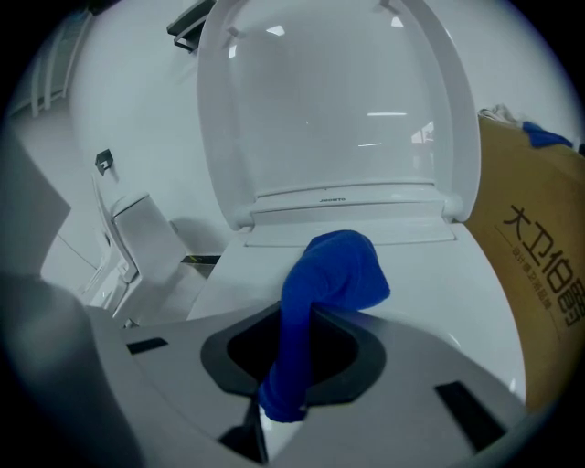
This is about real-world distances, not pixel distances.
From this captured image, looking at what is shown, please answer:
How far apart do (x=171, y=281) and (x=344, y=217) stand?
0.75 m

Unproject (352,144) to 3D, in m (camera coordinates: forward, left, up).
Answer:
(0.167, -0.081, 0.127)

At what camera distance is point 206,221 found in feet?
2.10

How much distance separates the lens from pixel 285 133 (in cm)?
18.2

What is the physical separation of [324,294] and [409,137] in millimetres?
231

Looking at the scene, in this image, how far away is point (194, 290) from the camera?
0.60m

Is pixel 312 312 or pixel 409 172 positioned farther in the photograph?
pixel 409 172

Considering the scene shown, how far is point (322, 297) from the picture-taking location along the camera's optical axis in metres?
0.10

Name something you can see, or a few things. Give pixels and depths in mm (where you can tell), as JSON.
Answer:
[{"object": "cloth", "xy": [335, 273], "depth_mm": 100}, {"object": "box", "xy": [538, 273]}, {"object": "raised lid", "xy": [338, 100]}, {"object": "seat", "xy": [440, 283]}]

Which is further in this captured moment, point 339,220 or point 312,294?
point 339,220

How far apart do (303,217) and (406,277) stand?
0.15 m

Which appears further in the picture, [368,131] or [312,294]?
[368,131]

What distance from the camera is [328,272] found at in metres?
0.10

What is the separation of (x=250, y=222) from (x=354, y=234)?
0.577ft

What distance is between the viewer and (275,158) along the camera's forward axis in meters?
0.20

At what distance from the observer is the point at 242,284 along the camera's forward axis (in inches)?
6.21

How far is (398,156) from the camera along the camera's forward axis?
0.507 ft

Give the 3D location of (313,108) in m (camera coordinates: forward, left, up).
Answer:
(0.154, -0.026, 0.179)
